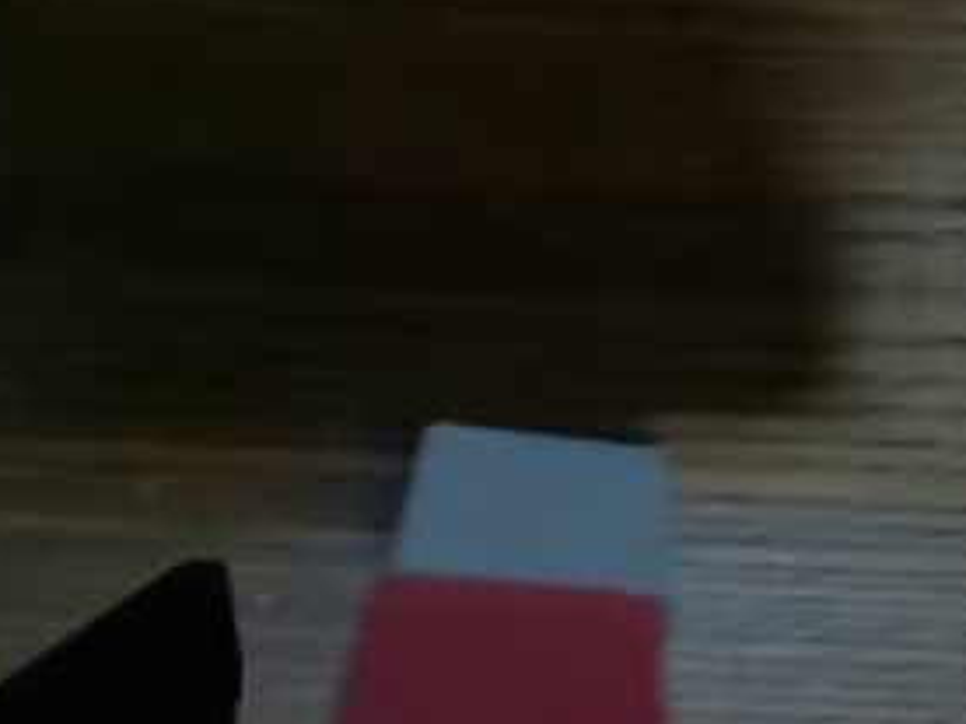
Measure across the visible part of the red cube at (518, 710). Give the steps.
Actual size ≈ 2.4 cm
Opposite edges: (341, 710), (663, 710)
Size in pixels = 663 - 341 = 322 px
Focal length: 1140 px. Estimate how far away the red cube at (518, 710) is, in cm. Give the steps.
Depth = focal length × actual size / size in pixels = 1140 × 2.4 / 322 = 8.5 cm
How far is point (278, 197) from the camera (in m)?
0.116
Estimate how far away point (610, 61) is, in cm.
11.2
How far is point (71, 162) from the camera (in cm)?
11.5
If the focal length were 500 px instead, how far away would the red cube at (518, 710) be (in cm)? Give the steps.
Depth = focal length × actual size / size in pixels = 500 × 2.4 / 322 = 3.7 cm
